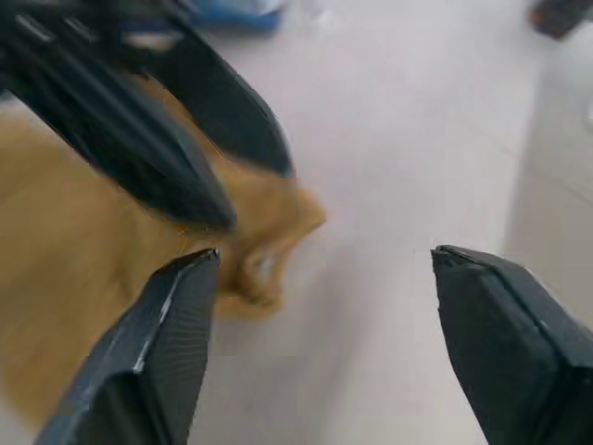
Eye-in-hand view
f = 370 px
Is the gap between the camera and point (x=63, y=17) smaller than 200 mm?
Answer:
Yes.
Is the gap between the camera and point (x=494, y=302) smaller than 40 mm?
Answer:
No.
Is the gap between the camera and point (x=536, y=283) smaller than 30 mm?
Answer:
No.
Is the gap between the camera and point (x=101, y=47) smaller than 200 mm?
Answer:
Yes.
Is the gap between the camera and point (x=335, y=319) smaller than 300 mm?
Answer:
Yes.
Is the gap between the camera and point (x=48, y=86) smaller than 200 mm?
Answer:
Yes.
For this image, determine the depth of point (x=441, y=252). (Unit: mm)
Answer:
95 mm.
